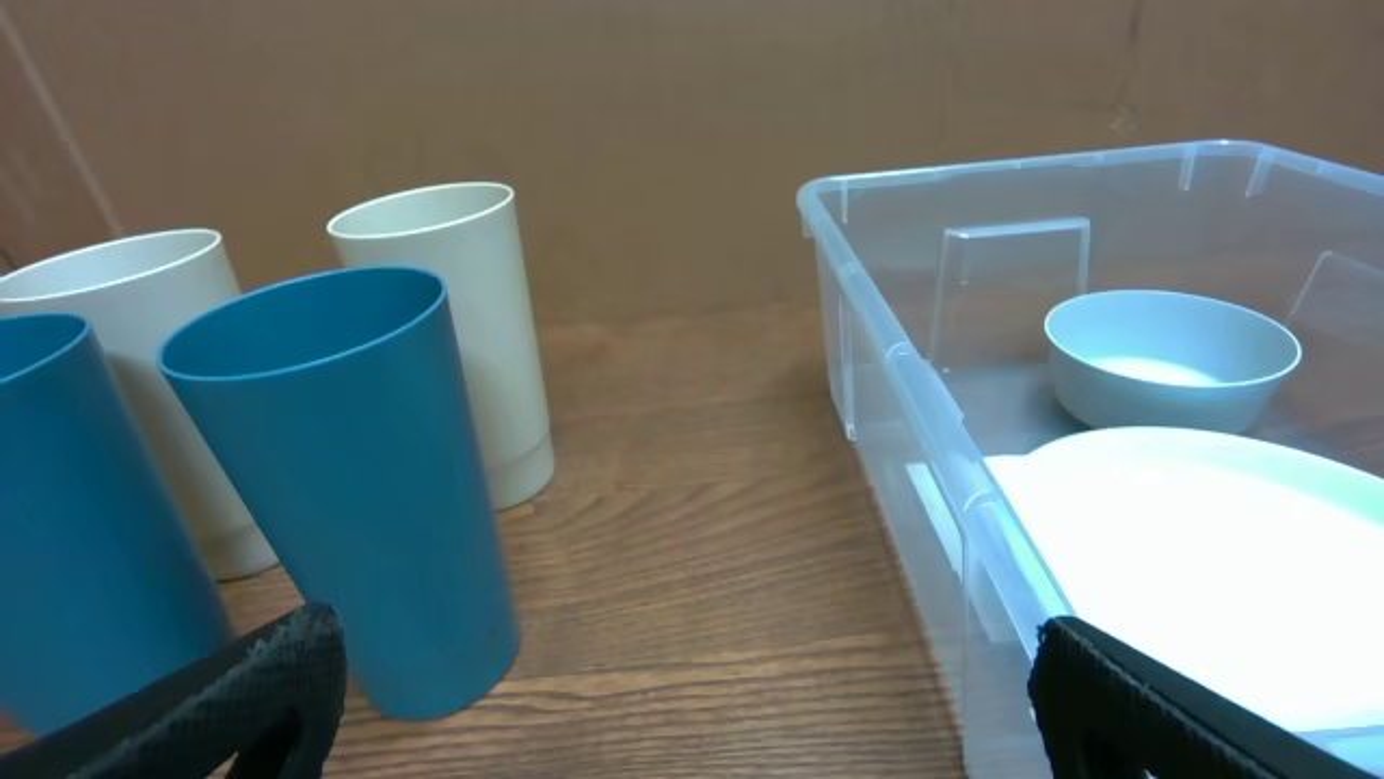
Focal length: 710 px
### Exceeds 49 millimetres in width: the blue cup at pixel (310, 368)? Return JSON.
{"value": true}

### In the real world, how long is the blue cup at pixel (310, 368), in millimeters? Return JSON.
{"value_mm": 177}

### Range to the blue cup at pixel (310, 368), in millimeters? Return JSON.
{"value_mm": 199}

